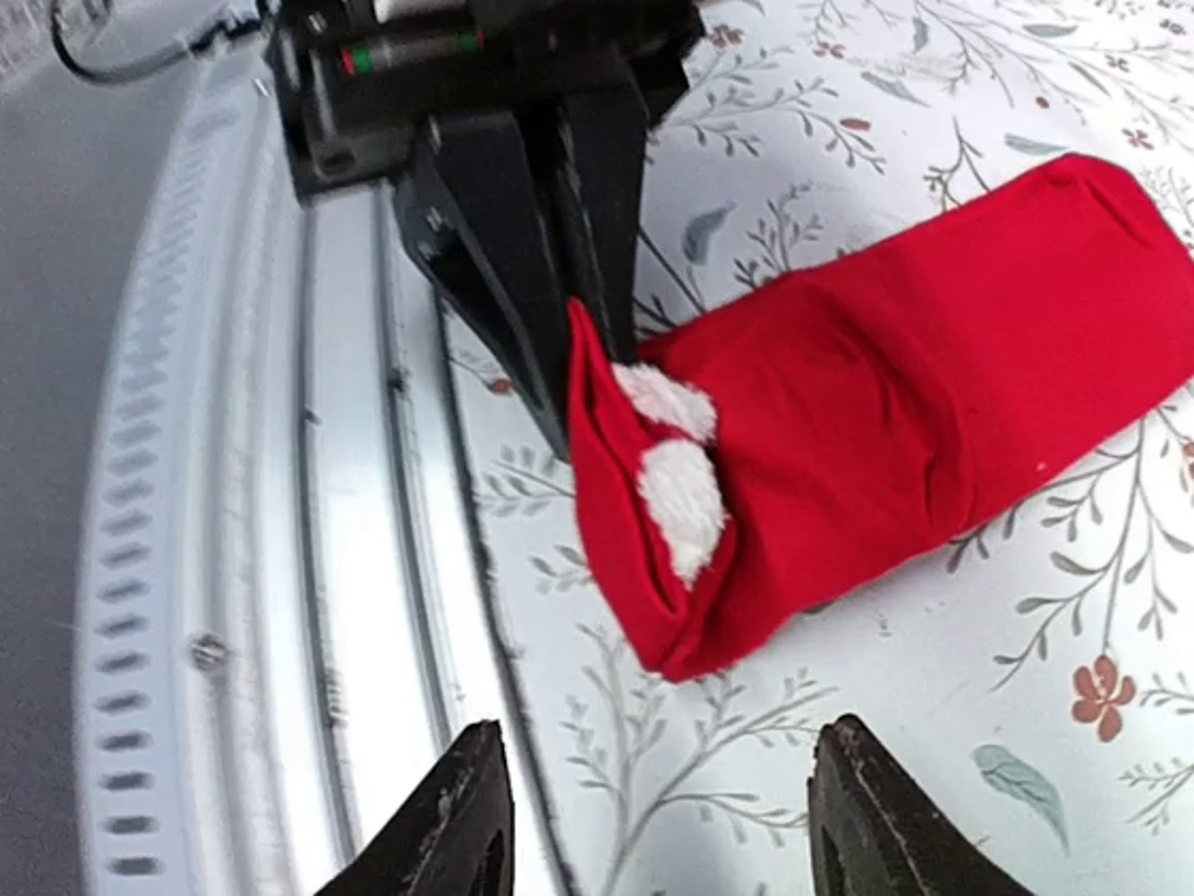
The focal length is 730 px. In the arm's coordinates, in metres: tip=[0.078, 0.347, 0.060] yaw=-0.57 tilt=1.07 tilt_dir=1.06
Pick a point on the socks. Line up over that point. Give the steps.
Socks: pixel (929, 386)
Going straight down, the gripper lands at: (690, 778)
Offset right in the picture ≈ 0.061 m
Offset up in the picture ≈ 0.082 m
Picture right, in the arm's axes = (cos(yaw), sin(yaw)) = (cos(-0.57), sin(-0.57)) = (0.842, -0.540)
Picture up, in the arm's axes = (-sin(yaw), cos(yaw)) = (0.540, 0.842)
Move = offset right × picture right + offset up × picture up = 0.061 × (0.842, -0.540) + 0.082 × (0.540, 0.842) = (0.096, 0.036) m
Target = tip + move = (0.078, 0.347) + (0.096, 0.036) = (0.174, 0.383) m
Length of the move = √(0.096² + 0.036²) = 0.103 m
Already lined up (within 0.02 m)? 0.103 ≥ 0.02, so no
